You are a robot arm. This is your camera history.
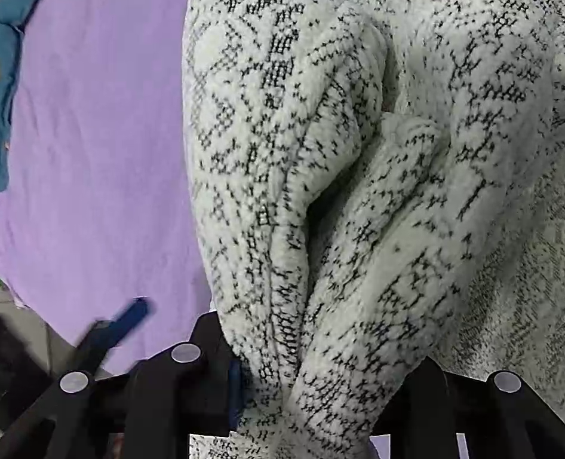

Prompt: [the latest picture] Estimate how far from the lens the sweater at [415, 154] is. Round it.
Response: about 8 cm

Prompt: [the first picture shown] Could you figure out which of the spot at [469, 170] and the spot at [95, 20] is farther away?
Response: the spot at [95, 20]

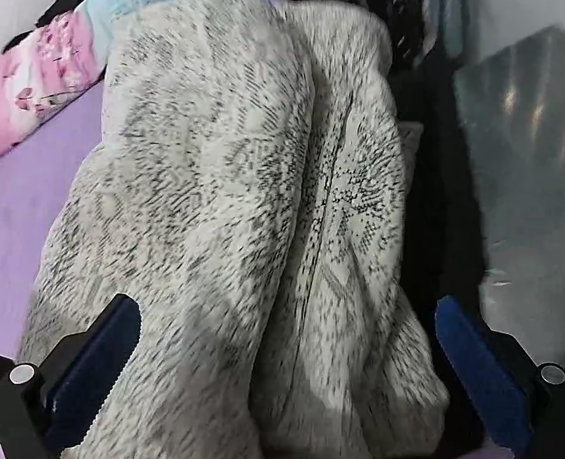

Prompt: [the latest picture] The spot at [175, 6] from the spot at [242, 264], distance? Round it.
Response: about 18 cm

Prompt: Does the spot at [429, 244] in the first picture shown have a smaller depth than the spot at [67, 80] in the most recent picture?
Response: yes

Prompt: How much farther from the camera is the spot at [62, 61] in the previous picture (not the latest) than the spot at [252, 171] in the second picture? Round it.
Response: 52 cm

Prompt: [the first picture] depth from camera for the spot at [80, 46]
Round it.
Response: about 63 cm

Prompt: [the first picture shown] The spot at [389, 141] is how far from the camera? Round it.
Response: about 8 cm

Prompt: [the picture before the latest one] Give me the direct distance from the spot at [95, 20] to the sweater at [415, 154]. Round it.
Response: about 79 cm

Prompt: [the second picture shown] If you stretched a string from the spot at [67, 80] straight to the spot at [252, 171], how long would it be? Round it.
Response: about 89 cm

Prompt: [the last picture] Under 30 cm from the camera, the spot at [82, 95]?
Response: no

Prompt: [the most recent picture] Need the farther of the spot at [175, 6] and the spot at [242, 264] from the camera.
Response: the spot at [175, 6]

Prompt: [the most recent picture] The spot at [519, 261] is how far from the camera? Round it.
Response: about 27 cm

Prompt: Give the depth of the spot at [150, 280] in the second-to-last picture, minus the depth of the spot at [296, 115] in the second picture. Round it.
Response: 37 cm

